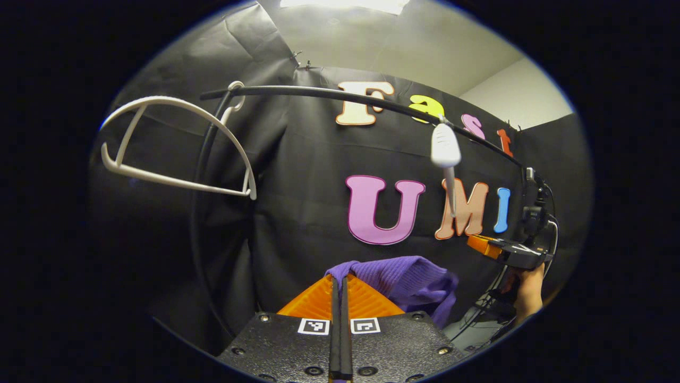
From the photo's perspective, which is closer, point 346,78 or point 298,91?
point 298,91

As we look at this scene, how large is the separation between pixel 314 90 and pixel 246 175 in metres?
0.221

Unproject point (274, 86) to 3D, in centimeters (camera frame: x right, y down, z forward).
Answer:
(-9.3, -17.5, 18.6)

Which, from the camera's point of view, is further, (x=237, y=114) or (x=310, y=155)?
(x=310, y=155)

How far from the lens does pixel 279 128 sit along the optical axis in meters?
0.543

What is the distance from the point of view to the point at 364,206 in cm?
57.4

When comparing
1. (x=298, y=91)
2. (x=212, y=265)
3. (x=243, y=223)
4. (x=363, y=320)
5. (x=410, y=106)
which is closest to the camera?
(x=363, y=320)

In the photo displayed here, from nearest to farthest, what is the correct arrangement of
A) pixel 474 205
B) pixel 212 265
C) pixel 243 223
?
pixel 212 265
pixel 243 223
pixel 474 205

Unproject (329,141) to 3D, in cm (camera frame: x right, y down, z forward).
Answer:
(-3.8, -22.7, 61.9)

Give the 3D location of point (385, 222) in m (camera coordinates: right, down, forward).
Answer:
(0.164, 0.114, 0.568)

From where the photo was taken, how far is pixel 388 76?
72.2 cm

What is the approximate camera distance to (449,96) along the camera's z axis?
0.725m

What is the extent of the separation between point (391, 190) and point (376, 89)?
564mm

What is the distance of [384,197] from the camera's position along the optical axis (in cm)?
58.2

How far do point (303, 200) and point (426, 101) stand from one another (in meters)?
0.833

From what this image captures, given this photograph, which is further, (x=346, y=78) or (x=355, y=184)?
(x=346, y=78)

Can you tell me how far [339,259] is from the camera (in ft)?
1.758

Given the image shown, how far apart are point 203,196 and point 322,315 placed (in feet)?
1.293

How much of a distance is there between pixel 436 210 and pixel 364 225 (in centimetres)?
29.2

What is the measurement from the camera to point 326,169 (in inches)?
23.43

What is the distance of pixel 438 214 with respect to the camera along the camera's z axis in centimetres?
56.9

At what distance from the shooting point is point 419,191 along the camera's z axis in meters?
0.574

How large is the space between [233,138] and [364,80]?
0.820 metres
